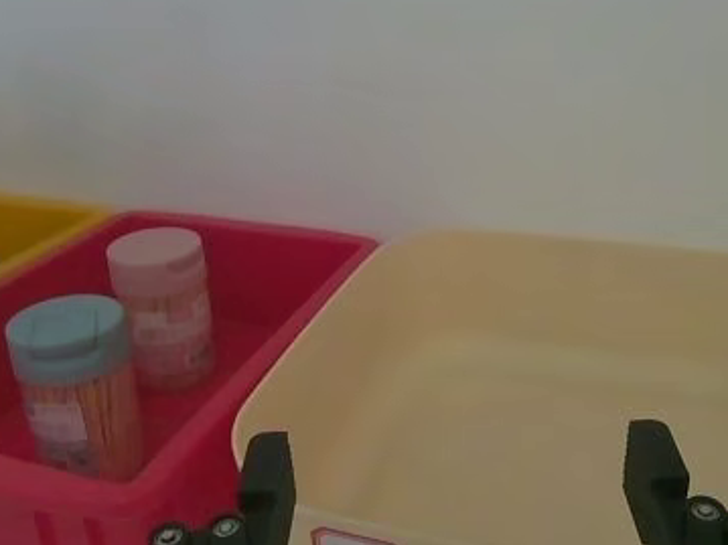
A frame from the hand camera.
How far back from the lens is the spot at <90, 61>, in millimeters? About 507 millimeters.
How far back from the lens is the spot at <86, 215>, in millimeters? About 525 millimeters.
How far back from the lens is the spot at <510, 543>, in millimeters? About 345 millimeters.
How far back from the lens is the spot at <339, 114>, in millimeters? About 467 millimeters.
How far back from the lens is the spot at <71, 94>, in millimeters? About 521 millimeters.
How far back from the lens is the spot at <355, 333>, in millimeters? About 410 millimeters.
